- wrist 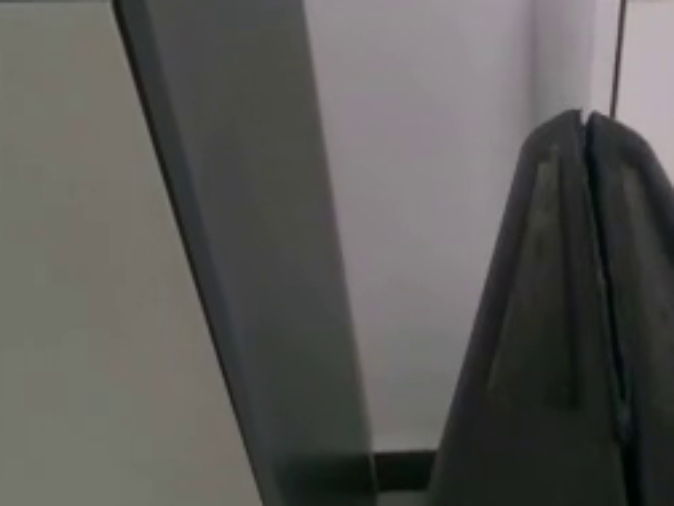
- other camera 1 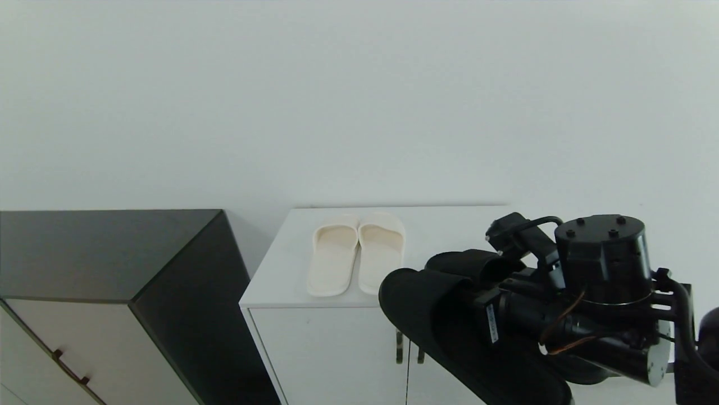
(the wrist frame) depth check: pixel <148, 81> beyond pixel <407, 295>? No.
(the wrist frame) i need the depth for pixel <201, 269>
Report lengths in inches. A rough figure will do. Maybe 17 inches.
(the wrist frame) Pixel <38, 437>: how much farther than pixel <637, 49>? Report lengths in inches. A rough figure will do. My estimate is 7 inches.
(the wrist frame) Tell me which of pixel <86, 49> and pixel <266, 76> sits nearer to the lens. Should be pixel <86, 49>.
